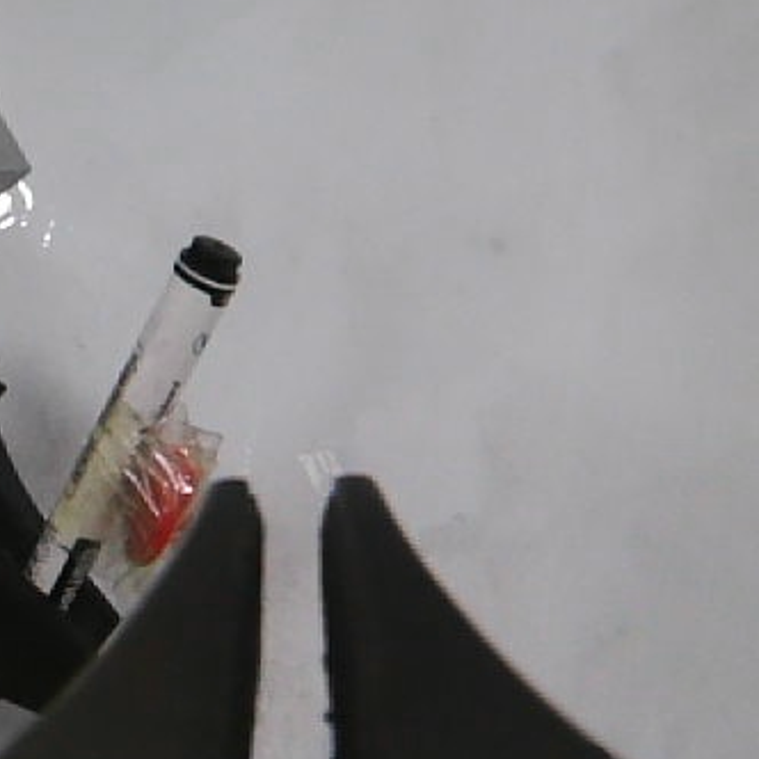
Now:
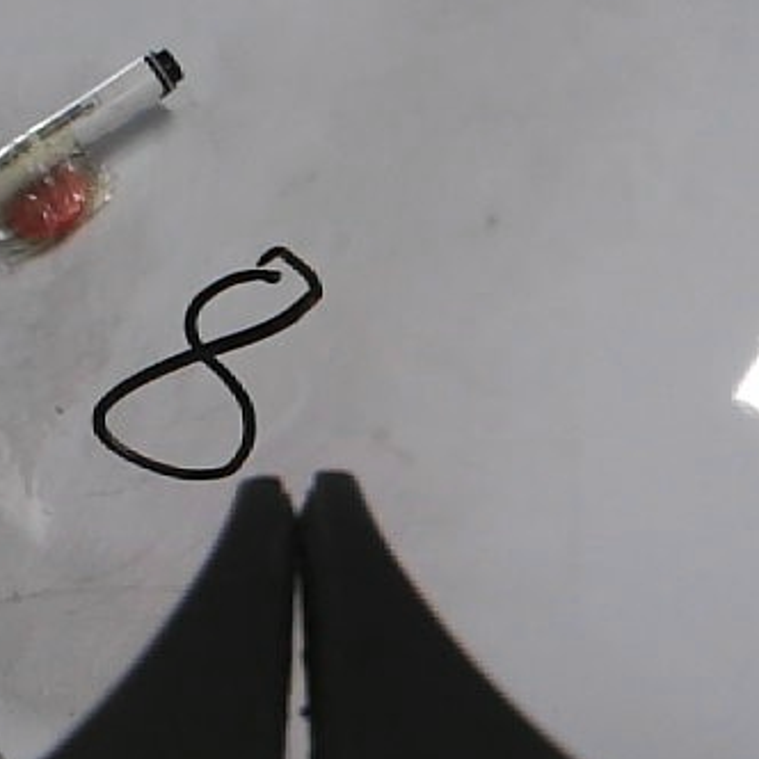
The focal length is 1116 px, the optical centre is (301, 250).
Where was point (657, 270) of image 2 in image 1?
out of view
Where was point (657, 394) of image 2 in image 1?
out of view
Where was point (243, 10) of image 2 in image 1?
[508, 366]
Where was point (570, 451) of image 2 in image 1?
out of view
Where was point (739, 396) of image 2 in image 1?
out of view
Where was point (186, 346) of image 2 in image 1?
out of view
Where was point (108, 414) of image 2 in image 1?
out of view
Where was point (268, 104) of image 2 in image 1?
[559, 505]
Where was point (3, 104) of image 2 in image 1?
hidden
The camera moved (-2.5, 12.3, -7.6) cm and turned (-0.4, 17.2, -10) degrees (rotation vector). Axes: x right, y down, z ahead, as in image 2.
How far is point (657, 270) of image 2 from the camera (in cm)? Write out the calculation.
In image 1: out of view, so can't triangulate
Depth by eye: about 33.3 cm
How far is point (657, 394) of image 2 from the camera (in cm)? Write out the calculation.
In image 1: out of view, so can't triangulate
Depth by eye: about 31.5 cm
